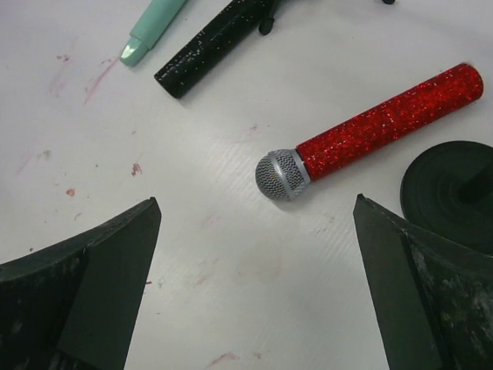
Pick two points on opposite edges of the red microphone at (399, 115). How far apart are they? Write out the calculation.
Physical size ≈ 23.1 cm
Opposite edges: (258, 187), (479, 76)
Size in pixels = √((479 - 258)² + (187 - 76)²) = 247 px
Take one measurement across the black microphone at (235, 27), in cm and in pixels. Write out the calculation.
Physical size ≈ 4.0 cm
Opposite edges: (220, 12), (244, 36)
Size in pixels = √((244 - 220)² + (36 - 12)²) = 34 px
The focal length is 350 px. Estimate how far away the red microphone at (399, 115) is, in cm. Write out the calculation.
Distance = focal length · physical size / size in pixels = 350 · 23.1 / 247 = 32.7 cm
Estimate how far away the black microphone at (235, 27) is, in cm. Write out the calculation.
Distance = focal length · physical size / size in pixels = 350 · 4.0 / 34 = 41.2 cm
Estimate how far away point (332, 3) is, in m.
0.42
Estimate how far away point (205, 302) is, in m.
0.35
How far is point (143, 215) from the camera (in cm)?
13.0
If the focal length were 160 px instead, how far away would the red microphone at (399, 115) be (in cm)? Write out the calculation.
Distance = focal length · physical size / size in pixels = 160 · 23.1 / 247 = 15.0 cm
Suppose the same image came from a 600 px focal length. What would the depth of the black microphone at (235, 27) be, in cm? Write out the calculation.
Distance = focal length · physical size / size in pixels = 600 · 4.0 / 34 = 70.6 cm
